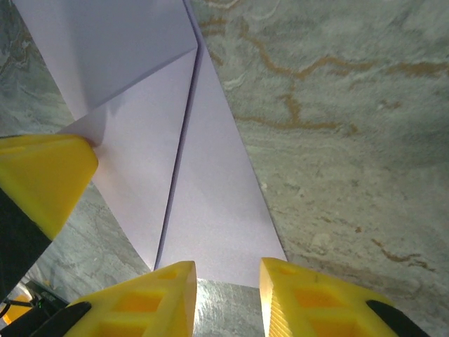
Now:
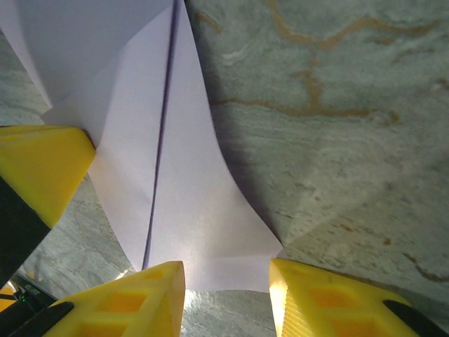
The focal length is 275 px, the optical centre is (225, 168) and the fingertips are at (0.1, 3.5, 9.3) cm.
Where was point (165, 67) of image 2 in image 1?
[187, 93]
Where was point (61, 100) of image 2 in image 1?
[83, 117]
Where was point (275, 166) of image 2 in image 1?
[267, 170]
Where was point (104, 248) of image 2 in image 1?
[121, 250]
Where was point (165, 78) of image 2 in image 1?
[187, 102]
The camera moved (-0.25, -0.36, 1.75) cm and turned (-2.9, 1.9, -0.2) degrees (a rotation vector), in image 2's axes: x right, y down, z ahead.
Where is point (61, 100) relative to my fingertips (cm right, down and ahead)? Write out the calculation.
Same point in image 1: (83, 117)
Lens distortion: small
Without the rotation = (83, 117) rotated by (2.9, -1.9, 0.2) degrees = (70, 101)
Disparity in x = 70 − 61 = 9 px, too small to triangulate
Depth ≈ 12.4 cm
Right of the camera = (x − centre x) × depth / focal length = (61 − 225) × 12.4 / 275 = -7.4 cm
Down from the camera = (y − centre y) × depth / focal length = (100 − 168) × 12.4 / 275 = -3.1 cm
From the fingertips = (right, down, depth) − fingertips = (-7.4, -3.1, 12.4) − (0.1, 3.5, 9.3) = (-7.5, -6.6, 3.1) cm
Would closing now pinch that exact spot? no
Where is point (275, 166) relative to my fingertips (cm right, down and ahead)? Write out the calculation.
Same point in image 1: (267, 170)
Lens distortion: small
Without the rotation = (267, 170) rotated by (2.9, -1.9, 0.2) degrees = (258, 156)
Disparity in x = 258 − 275 = -17 px
Pixels from centre = 258 − 225 = 33 px
Depth = (focal length × move right − pixels from centre × move ahead) / disparity = (275 × (-0.25) − 33 × 1.75) / (-17) = (-68.75 − 57.75) / (-17) = -126.5 / (-17) = 7.4 cm
Right of the camera = (x − centre x) × depth / focal length = (275 − 225) × 7.4 / 275 = 1.3 cm
Down from the camera = (y − centre y) × depth / focal length = (166 − 168) × 7.4 / 275 = -0.1 cm
From the fingertips = (right, down, depth) − fingertips = (1.3, -0.1, 7.4) − (0.1, 3.5, 9.3) = (1.2, -3.6, -1.9) cm
Would closing now pinch that exact spot? no
